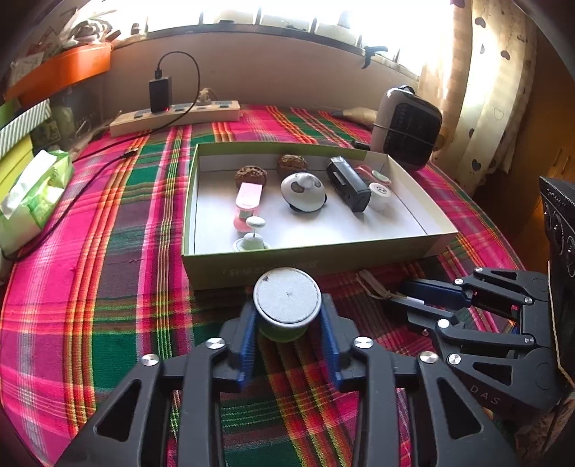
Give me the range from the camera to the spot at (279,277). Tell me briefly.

The depth is 116 millimetres.

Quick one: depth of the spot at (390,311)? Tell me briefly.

The spot at (390,311) sits about 142 millimetres away.

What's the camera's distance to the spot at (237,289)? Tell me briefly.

Roughly 140 millimetres.

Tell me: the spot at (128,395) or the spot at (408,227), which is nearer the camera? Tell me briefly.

The closer one is the spot at (128,395).

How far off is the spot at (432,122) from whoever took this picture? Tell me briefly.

It's 263 millimetres away.

